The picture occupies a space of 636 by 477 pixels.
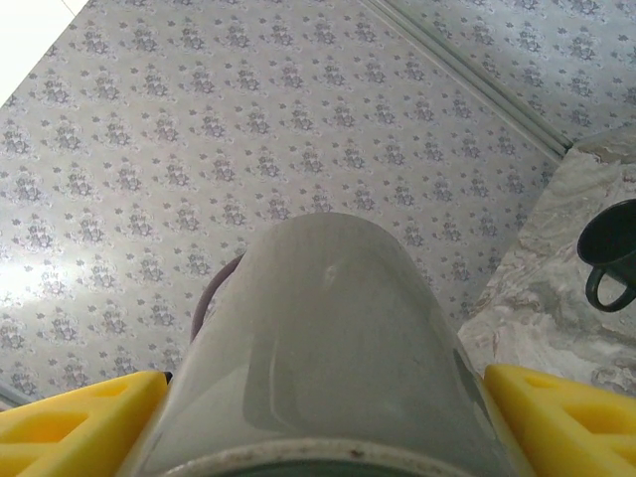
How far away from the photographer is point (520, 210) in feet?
2.789

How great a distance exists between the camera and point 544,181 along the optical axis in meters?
0.861

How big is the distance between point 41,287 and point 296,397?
804 millimetres

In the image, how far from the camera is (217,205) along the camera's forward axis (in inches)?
29.24

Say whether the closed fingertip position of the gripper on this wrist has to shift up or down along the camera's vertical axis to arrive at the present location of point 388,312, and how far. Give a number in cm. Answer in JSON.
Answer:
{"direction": "up", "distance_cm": 2.0}

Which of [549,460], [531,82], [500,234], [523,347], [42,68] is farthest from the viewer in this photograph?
[500,234]

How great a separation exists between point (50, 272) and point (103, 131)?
274mm

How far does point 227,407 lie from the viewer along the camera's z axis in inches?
2.39

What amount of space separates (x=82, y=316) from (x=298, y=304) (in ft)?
2.501

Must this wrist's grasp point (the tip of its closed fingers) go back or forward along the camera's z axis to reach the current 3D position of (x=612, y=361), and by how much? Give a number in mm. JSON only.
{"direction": "forward", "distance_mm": 358}

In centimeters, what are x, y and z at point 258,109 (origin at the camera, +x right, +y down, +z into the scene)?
(-11.9, -25.3, 75.9)

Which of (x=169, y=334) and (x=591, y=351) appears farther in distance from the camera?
(x=169, y=334)

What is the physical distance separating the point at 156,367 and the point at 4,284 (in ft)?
0.992

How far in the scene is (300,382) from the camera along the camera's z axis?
6.3cm

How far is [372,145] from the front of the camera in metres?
0.796

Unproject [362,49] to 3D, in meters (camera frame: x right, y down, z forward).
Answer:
(0.088, -0.392, 0.796)

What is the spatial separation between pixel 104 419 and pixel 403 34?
0.895m

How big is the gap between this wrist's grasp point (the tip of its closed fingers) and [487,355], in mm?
636

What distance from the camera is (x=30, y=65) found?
69.4cm

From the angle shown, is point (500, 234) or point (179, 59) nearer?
point (179, 59)

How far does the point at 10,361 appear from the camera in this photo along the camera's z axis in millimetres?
682

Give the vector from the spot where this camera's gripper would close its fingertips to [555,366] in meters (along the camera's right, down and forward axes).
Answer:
(0.315, 0.135, 0.422)

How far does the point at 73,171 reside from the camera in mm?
702

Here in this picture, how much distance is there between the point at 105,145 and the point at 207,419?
0.779 meters

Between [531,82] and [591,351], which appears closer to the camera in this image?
[591,351]

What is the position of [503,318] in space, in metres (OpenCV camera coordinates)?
(0.316, 0.137, 0.663)

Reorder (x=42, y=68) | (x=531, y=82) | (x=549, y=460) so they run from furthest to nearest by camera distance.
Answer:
(x=531, y=82) → (x=42, y=68) → (x=549, y=460)
